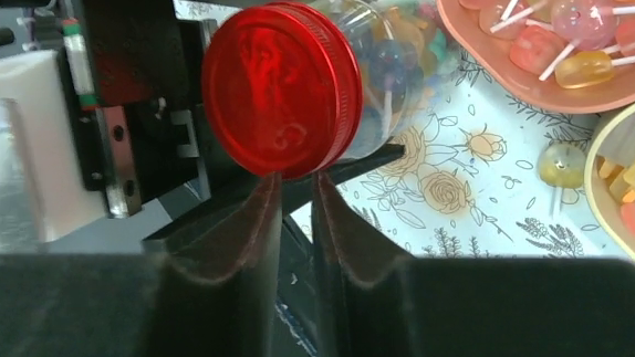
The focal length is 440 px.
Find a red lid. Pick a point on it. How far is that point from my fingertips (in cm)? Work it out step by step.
Where the fingertips would meet: at (296, 182), depth ≈ 14.9 cm
Red lid: at (281, 77), depth ≈ 14.7 cm
Forward = object depth − fingertip depth = 14.7 − 14.9 = -0.2 cm
Right of the fingertips ≈ -0.5 cm
Down from the fingertips ≈ -3.6 cm
Distance = √(forward² + right² + down²) = √((-0.2)² + (-0.5)² + (-3.6)²) = 3.6 cm
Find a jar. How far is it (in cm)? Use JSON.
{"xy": [313, 77], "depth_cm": 14.0}
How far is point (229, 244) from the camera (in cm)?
8.5
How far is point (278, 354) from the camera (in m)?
0.387
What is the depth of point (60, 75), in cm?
14.0
